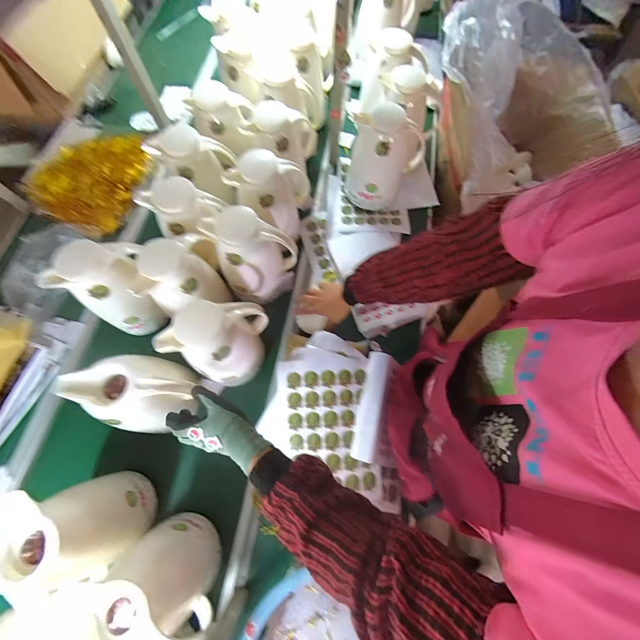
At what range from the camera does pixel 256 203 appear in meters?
0.718

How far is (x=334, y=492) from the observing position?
1.213 feet

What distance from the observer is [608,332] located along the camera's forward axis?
0.199 meters

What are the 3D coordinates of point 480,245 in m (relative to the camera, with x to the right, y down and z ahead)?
(0.189, -0.088, 0.346)

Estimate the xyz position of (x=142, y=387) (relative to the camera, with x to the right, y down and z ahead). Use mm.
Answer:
(-308, 117, 510)

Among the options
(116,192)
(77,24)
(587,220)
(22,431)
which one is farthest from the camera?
(77,24)

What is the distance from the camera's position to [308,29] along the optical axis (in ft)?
2.780

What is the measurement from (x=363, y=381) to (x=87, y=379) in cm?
52.9

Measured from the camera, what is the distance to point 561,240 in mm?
250

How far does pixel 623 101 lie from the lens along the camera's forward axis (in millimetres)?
1604

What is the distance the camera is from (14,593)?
411mm

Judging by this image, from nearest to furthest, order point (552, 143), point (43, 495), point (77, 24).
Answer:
point (43, 495) → point (77, 24) → point (552, 143)

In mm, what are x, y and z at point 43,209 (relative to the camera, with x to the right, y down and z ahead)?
(-839, -336, 891)

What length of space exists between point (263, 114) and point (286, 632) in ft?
3.675

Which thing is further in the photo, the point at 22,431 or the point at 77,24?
the point at 77,24

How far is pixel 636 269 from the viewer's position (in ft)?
0.638

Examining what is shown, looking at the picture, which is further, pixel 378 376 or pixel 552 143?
pixel 552 143

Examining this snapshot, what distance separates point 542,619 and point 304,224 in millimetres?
870

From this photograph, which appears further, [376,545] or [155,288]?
[155,288]

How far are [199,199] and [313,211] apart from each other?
14.07 inches

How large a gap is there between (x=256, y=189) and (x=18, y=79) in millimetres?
935

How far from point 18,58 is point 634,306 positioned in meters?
1.494

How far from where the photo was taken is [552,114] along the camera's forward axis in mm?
1106
